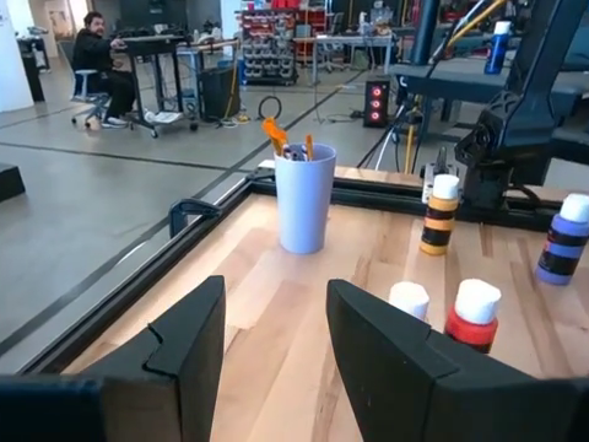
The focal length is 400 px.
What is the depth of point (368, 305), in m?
0.087
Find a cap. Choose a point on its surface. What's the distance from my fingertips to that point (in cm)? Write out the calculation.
Where the fingertips would meet: at (277, 294), depth ~ 11.0 cm
Cap: at (477, 298), depth ~ 27.9 cm
Forward = object depth - fingertip depth = 27.9 - 11.0 = 16.9 cm
Right of the fingertips ~ 15.8 cm
Down from the fingertips ~ 3.3 cm
Distance = sqrt(forward**2 + right**2 + down**2) = sqrt(16.9**2 + 15.8**2 + 3.3**2) = 23.4 cm
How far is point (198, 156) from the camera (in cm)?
353.7
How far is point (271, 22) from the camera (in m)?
5.289
